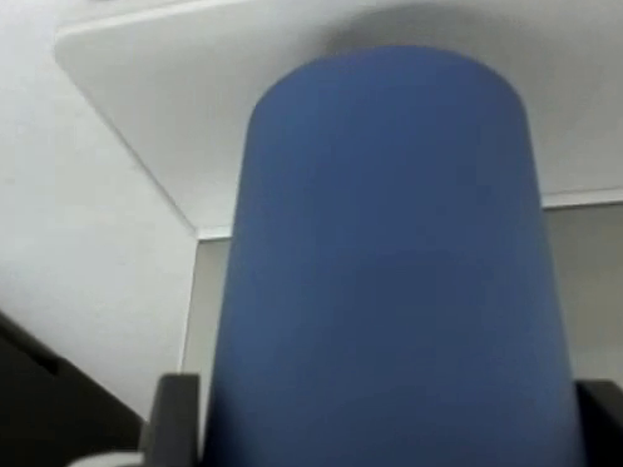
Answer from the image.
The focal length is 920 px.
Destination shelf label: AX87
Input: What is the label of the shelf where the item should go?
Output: The item should go to the shelf labelled AX87.
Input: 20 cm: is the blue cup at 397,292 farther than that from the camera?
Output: Nope.
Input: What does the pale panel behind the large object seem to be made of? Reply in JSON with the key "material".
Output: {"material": "plastic or painted metal"}
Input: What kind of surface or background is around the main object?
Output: It is surrounded by plain white and greyish surfaces.
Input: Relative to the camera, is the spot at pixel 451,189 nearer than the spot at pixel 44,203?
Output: Yep.
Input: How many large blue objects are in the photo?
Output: Just one.
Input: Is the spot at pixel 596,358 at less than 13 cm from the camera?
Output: Nope.
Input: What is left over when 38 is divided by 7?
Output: The remainder is 3, since 7 times 5 is 35.
